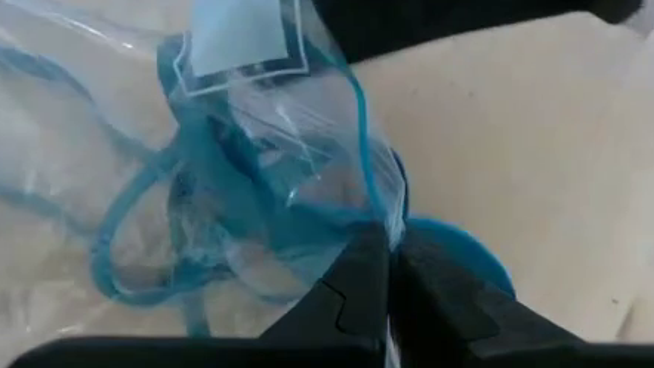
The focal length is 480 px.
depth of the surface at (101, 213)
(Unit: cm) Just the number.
16
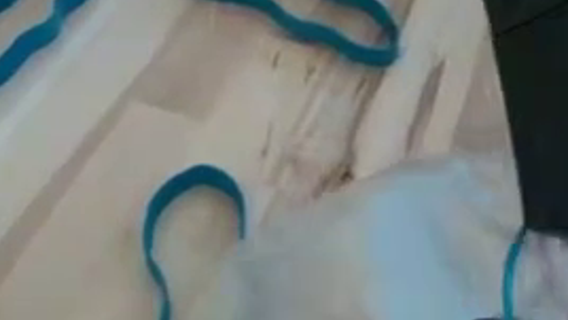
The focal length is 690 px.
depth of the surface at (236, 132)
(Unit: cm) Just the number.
40
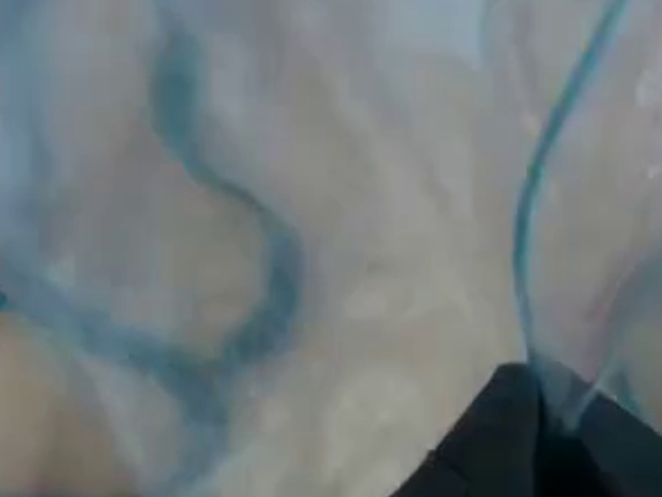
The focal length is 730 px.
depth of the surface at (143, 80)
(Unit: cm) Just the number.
20
